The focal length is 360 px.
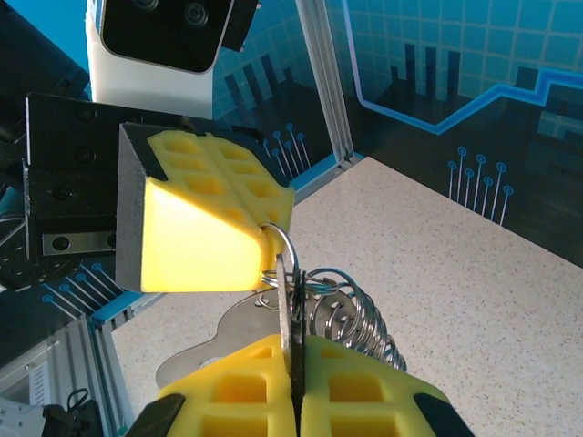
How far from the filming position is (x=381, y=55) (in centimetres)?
65.4

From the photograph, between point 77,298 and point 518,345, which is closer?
point 518,345

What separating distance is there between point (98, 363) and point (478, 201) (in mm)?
785

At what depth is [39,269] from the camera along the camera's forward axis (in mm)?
225

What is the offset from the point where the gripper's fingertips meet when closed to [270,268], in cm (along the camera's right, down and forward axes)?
(-0.8, -2.2, 0.4)

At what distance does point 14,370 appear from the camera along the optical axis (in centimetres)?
72.6

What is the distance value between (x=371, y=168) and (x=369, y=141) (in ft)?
0.21

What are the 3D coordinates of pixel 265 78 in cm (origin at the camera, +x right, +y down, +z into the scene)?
(-5.7, -30.0, 74.3)

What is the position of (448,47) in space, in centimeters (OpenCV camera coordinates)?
(23.4, -26.3, 53.1)

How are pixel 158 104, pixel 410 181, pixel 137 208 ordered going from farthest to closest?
pixel 410 181 → pixel 158 104 → pixel 137 208

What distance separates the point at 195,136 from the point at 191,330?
61.3cm

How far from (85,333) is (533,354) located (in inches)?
31.89

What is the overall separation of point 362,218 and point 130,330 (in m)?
0.52

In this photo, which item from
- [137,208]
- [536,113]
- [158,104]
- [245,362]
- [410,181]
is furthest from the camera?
[410,181]

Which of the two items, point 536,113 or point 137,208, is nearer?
point 137,208

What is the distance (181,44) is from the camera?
0.13m

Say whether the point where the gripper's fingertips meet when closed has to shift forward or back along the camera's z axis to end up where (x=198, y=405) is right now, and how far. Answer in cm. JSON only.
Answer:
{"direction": "back", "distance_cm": 3.4}

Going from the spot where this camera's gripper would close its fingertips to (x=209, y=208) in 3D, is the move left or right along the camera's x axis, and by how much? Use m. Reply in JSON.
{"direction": "left", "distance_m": 0.023}

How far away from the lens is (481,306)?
55.3 cm

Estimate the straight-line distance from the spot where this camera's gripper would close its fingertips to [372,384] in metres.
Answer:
0.03

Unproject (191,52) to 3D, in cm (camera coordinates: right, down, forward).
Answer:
(-3.9, -6.6, 13.8)

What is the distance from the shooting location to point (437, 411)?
5.7 cm

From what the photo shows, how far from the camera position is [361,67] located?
0.72 metres

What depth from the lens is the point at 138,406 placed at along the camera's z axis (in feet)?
1.95

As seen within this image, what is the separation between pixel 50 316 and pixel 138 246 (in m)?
0.81

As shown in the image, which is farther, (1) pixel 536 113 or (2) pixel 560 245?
(2) pixel 560 245

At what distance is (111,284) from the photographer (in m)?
0.78
